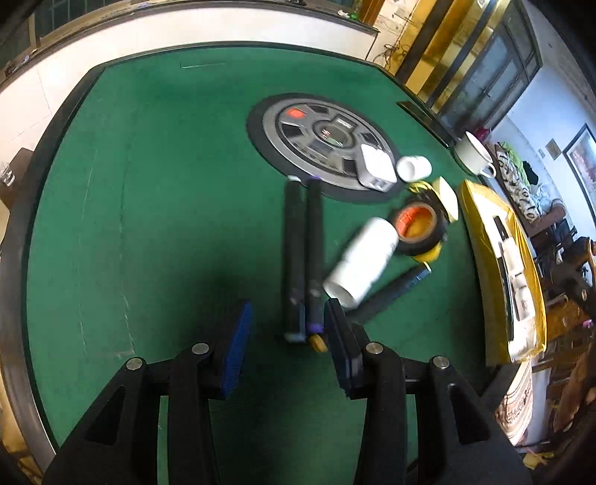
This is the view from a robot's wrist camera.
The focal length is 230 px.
the spot at pixel (x=289, y=443) observed depth:
12.1 cm.
the spot at pixel (x=325, y=160) observed depth:
25.0 cm.
the spot at pixel (x=154, y=388) observed depth:
6.1 cm.
